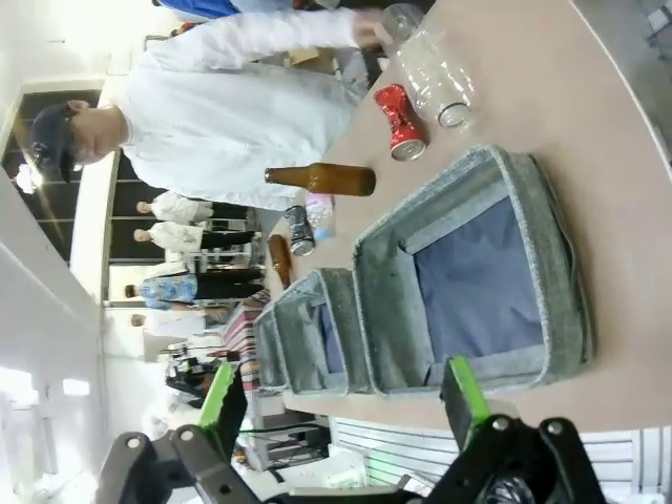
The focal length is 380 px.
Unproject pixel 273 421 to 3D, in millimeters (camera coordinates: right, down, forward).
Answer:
(-402, 1037, 2256)

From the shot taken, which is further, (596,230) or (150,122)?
(150,122)

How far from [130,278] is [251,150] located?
4873mm

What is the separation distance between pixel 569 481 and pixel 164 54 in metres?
0.94

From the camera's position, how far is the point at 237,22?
70.8 cm

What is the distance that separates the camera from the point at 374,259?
0.55 meters

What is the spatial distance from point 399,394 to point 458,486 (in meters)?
0.38

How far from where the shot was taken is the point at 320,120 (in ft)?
2.93

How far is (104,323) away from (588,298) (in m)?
5.66

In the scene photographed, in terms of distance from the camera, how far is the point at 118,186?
4.79 meters

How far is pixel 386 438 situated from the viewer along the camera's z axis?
86.2 cm

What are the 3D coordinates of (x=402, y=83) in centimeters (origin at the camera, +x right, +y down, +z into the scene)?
(10.9, -28.9, 57.5)

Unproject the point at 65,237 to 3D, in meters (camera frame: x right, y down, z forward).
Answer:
(-3.573, -0.281, 4.122)

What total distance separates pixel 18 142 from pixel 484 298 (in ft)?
16.44

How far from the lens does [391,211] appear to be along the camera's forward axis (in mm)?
454

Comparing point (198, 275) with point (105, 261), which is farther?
point (105, 261)

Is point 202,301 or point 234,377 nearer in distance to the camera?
point 234,377

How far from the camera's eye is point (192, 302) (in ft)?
13.11

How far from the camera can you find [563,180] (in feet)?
1.06

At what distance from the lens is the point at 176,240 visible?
413.4 centimetres

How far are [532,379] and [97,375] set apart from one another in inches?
205.67

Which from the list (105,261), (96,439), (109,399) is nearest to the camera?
(96,439)

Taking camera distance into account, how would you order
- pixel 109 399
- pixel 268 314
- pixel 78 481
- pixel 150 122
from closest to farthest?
pixel 150 122
pixel 268 314
pixel 78 481
pixel 109 399
